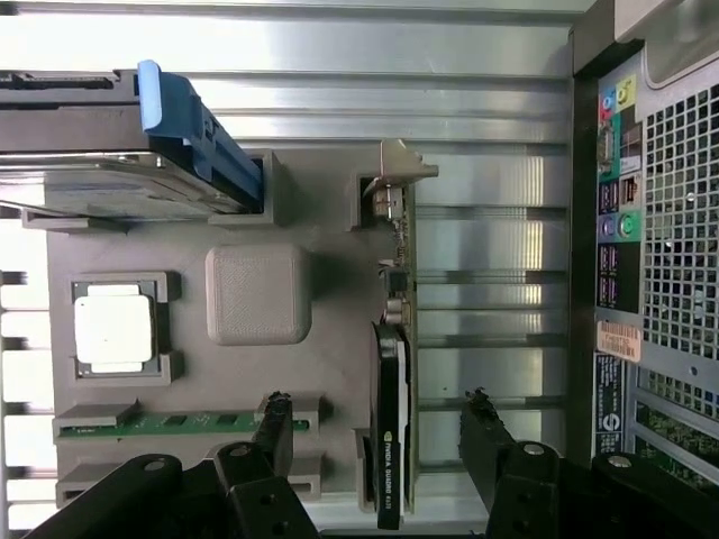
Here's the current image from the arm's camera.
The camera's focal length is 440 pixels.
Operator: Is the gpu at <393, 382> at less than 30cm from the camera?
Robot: Yes
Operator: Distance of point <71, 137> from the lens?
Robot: ~11.0cm
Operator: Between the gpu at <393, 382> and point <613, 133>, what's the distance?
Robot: ~18.1cm
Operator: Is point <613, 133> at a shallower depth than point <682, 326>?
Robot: No
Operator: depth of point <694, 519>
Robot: ~7.8cm
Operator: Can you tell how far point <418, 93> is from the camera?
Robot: ~26.7cm
